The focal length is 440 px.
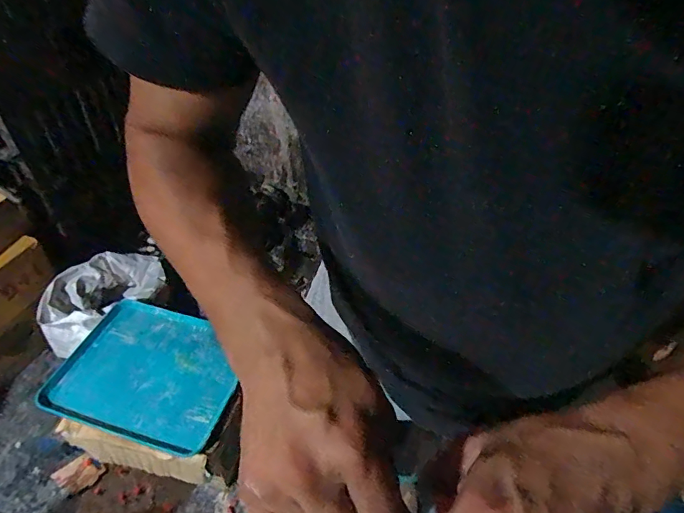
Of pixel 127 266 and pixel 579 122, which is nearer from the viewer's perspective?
pixel 579 122

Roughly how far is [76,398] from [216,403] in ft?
1.151

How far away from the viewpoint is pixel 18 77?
1151mm

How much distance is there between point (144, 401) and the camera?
1094mm

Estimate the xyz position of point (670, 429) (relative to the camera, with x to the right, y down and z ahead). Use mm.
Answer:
(179, 95, 238)

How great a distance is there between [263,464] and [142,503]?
49.78 inches

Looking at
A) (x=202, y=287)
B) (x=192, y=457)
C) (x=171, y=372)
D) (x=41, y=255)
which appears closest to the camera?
(x=202, y=287)

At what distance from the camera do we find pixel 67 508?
1.147 metres

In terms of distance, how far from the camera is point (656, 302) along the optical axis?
1.097ft

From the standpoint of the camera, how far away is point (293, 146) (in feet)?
2.548

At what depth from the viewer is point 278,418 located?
22.4cm

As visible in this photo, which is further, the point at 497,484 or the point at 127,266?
the point at 127,266

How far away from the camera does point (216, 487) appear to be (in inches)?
47.51

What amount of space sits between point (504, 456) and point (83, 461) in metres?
1.371

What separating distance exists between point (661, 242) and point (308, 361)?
29.1 centimetres

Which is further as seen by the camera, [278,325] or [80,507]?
[80,507]

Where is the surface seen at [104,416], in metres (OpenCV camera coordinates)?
(-0.575, 0.389, 1.060)

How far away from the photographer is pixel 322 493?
7.81 inches

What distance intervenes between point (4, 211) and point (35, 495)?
0.792 meters

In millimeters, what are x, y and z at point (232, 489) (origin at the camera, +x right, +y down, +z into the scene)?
(-305, 646, 1212)

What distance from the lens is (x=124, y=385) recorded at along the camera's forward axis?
112.6cm

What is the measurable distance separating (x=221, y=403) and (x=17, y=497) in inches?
25.79

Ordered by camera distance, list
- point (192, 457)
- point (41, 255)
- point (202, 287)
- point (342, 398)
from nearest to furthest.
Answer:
1. point (342, 398)
2. point (202, 287)
3. point (192, 457)
4. point (41, 255)
